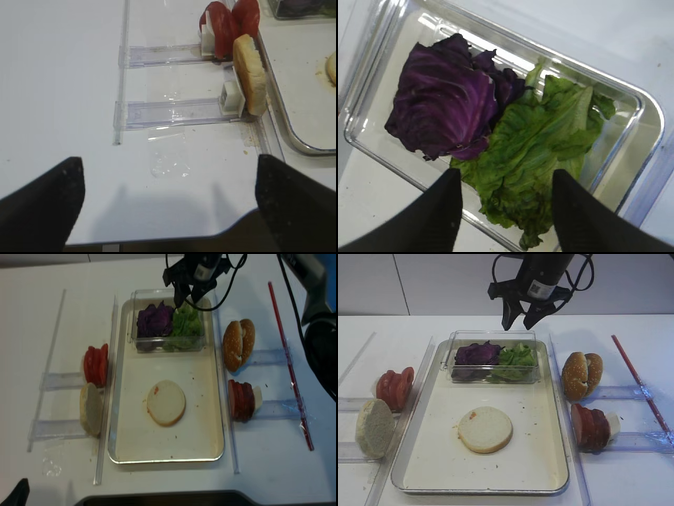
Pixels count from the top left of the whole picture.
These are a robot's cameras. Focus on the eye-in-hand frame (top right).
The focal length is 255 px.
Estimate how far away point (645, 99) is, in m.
0.193
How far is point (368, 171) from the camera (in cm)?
26.9
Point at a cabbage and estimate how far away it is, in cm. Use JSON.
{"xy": [446, 107], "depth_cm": 20.1}
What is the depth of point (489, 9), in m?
0.228
